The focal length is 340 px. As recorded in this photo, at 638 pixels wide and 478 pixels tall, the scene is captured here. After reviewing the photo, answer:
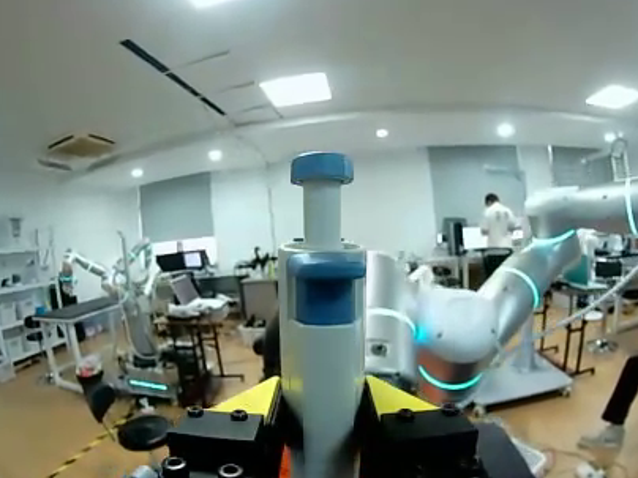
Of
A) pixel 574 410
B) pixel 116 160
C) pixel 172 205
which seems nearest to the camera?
pixel 574 410

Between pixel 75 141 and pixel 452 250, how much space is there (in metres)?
5.394

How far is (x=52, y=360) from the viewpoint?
2375 millimetres

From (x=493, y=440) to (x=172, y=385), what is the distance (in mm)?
2361

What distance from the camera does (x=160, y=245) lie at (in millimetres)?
5793

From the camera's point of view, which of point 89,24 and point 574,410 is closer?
point 89,24

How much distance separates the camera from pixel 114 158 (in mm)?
3896

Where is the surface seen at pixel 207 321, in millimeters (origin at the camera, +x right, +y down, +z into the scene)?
(-760, 555, 2153)

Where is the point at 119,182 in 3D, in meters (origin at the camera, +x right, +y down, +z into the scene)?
(-3.548, -1.051, 5.163)

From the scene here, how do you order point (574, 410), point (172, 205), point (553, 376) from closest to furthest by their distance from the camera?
1. point (574, 410)
2. point (553, 376)
3. point (172, 205)

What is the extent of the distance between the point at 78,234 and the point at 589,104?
7.580 meters

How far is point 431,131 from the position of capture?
439.8 centimetres

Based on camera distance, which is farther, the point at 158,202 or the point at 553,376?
the point at 158,202

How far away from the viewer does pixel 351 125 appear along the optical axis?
156.87 inches

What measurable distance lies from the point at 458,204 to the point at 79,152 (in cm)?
563.6

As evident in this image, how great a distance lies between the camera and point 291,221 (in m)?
5.459

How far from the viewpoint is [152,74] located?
2.200 m

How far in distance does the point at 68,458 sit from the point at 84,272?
3.783 meters

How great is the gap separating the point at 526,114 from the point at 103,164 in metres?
5.589

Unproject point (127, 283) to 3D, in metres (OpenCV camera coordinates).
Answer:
(-1.737, 0.383, 2.666)

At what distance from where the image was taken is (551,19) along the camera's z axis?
1.564 metres

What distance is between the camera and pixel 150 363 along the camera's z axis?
2.358 m

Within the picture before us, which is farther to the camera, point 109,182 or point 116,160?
point 109,182
